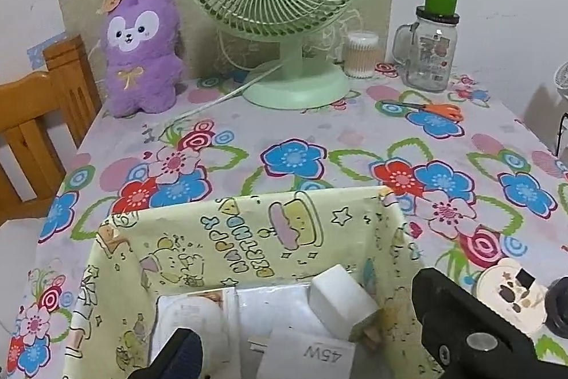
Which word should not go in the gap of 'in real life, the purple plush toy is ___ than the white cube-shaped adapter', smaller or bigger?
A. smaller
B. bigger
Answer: A. smaller
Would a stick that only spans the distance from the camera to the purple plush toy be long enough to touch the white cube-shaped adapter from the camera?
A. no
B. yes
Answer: B. yes
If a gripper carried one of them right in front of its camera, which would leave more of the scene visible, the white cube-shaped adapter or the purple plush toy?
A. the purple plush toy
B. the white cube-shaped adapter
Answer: B. the white cube-shaped adapter
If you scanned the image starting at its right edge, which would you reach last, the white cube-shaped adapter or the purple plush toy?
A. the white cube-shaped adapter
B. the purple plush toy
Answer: B. the purple plush toy
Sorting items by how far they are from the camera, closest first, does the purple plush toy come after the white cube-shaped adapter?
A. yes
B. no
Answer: A. yes
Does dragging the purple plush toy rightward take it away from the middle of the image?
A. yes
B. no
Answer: B. no
